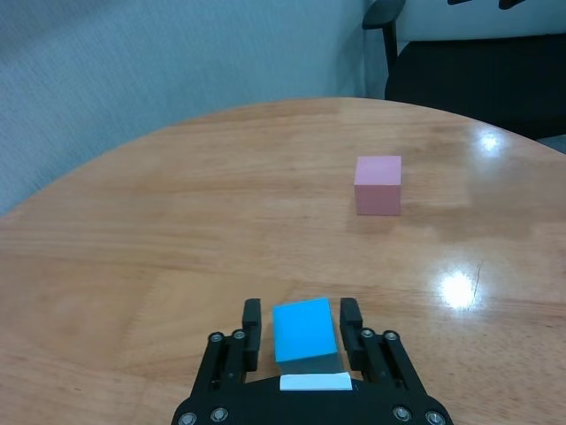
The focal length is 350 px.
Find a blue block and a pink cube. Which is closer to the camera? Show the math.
Blue block: at (305, 338), depth ≈ 16.8 cm
Pink cube: at (378, 173), depth ≈ 23.5 cm
Depths: 16.8 < 23.5
Closer to the camera: blue block
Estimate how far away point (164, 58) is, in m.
0.500
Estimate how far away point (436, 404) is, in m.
0.097
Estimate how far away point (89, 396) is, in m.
0.205
